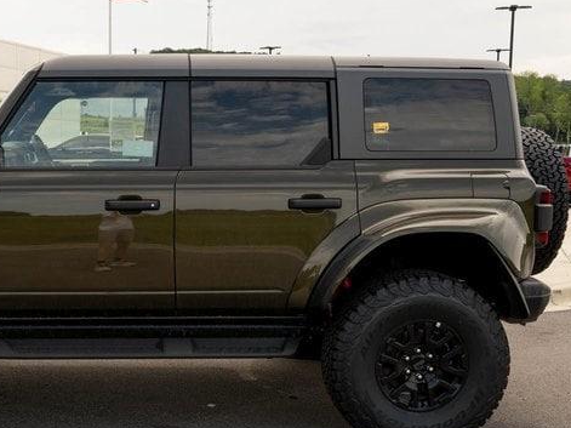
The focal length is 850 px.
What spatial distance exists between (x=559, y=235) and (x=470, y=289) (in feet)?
3.82

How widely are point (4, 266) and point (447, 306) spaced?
215cm

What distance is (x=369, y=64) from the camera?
4500 millimetres

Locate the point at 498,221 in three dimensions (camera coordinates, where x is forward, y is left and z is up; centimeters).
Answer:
(436, -103, -4)

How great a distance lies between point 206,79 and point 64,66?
2.38 ft

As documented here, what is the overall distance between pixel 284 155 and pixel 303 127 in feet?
0.59

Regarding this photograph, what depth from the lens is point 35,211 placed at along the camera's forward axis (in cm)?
401

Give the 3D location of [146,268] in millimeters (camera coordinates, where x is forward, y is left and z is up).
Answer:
(4115, 681, -267)

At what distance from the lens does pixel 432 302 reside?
4.22 metres

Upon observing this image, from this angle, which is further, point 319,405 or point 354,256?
point 319,405

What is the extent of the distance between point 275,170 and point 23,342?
1524 millimetres

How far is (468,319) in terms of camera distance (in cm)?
423

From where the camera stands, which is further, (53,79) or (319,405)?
(319,405)

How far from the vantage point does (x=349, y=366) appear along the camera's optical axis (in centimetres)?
417

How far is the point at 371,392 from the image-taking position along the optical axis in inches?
166

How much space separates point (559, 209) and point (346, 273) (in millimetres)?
1705

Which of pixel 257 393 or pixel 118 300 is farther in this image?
pixel 257 393

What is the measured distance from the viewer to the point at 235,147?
430 centimetres

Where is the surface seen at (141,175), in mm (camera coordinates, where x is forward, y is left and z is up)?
(4146, 710, 193)

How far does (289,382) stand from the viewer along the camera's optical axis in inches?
215

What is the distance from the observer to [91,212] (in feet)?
13.3
